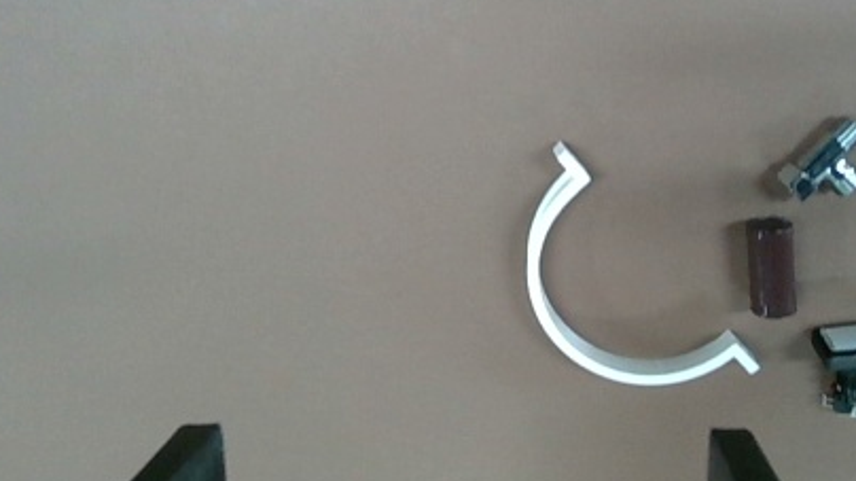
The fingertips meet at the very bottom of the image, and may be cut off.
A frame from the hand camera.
fingertip distance (the metal fitting seen at (825, 164)) ... 41cm
